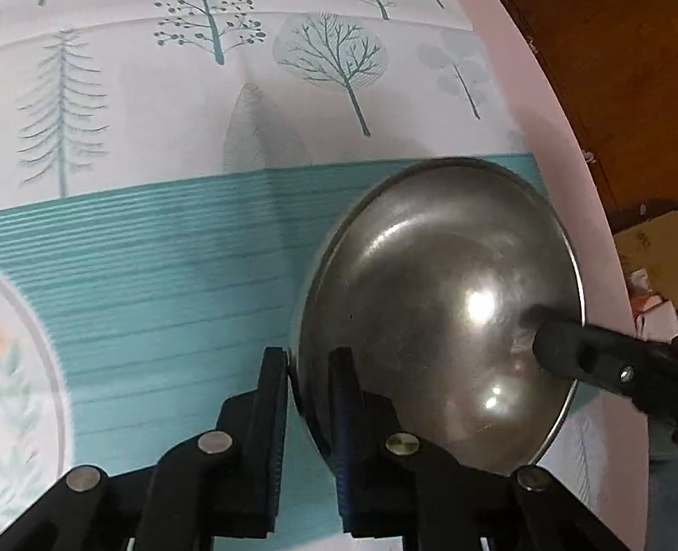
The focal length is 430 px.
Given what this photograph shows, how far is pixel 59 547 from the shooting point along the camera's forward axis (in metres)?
0.046

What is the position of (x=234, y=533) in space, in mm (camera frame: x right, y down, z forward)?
(-19, 49, 69)

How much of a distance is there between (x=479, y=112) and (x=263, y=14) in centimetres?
20.4

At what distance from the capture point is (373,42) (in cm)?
32.5

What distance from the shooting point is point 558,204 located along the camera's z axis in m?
0.358

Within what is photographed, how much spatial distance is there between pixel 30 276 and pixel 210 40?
8.16 inches

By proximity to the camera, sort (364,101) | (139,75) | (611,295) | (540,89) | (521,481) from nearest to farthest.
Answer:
1. (521,481)
2. (139,75)
3. (364,101)
4. (611,295)
5. (540,89)

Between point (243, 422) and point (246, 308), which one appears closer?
point (243, 422)

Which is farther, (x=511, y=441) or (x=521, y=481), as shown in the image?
(x=511, y=441)

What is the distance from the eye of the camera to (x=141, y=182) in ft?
0.762

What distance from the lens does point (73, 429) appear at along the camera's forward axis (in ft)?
0.617

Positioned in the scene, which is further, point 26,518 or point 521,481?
point 521,481

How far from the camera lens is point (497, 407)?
0.490 feet

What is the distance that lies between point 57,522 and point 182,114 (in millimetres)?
254

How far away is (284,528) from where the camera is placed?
216 millimetres

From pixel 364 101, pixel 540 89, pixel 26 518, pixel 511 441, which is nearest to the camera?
pixel 26 518

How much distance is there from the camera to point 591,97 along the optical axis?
1.413 metres

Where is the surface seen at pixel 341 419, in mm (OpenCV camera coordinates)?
(1, 32, 90)

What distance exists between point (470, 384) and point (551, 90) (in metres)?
0.403

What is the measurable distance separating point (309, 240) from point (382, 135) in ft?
0.338

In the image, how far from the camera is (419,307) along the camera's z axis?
149mm

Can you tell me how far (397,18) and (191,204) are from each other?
266 mm

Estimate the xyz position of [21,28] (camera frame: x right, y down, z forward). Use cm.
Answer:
(-24.0, -18.8, 21.7)
